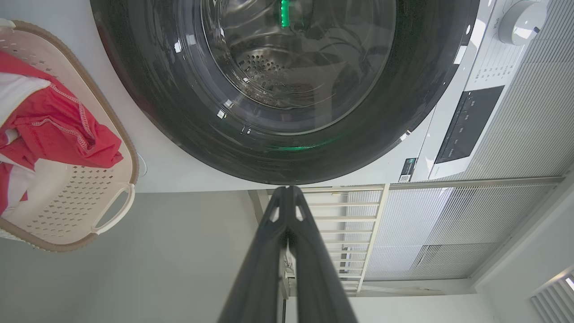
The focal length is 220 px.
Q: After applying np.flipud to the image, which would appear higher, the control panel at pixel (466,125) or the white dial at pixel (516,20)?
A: the control panel
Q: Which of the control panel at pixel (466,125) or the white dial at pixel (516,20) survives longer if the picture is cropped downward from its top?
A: the control panel
